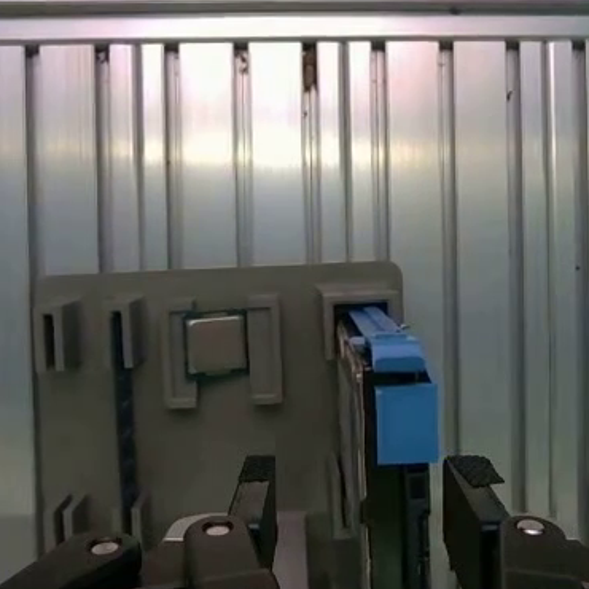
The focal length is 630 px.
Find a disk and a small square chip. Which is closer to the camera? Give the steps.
Disk: pixel (390, 406), depth ≈ 20.9 cm
Small square chip: pixel (214, 346), depth ≈ 34.8 cm
Compare the depths: 20.9 < 34.8
Answer: disk
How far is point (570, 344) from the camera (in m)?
0.376
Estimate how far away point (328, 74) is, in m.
0.368
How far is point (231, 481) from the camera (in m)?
0.360
